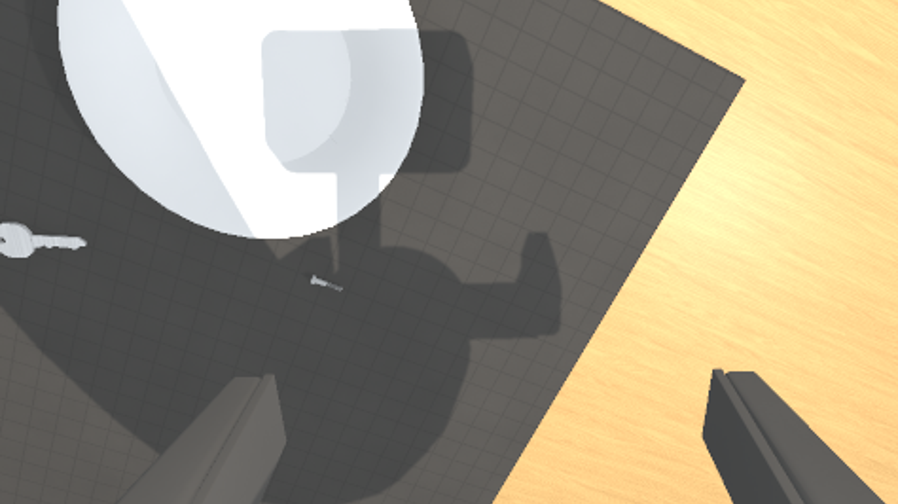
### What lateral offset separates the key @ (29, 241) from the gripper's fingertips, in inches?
Left by 10.3 inches

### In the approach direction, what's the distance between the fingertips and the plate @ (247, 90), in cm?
25.6 centimetres

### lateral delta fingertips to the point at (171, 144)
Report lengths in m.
Left by 0.168 metres

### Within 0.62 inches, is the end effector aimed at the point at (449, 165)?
No

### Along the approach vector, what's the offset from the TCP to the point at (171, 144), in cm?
24.9 centimetres

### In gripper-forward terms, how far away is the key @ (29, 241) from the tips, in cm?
25.0 centimetres

